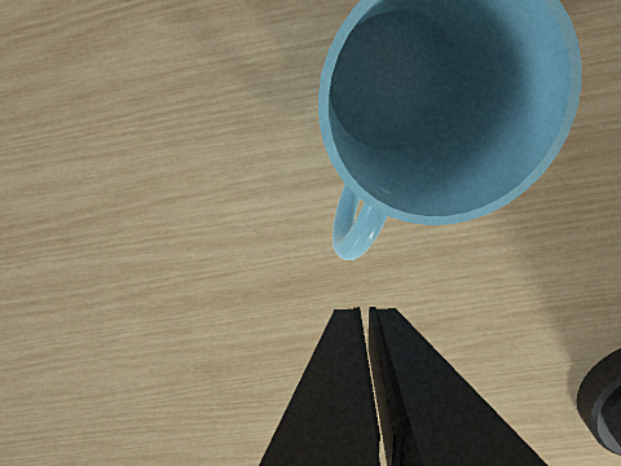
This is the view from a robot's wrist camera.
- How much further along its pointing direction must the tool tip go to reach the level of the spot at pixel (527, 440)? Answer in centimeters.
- 13.9 cm
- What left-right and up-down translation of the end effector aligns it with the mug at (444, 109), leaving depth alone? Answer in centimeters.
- right: 5.5 cm, up: 3.5 cm
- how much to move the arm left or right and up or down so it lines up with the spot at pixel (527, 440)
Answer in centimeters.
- right: 14.6 cm, down: 20.5 cm
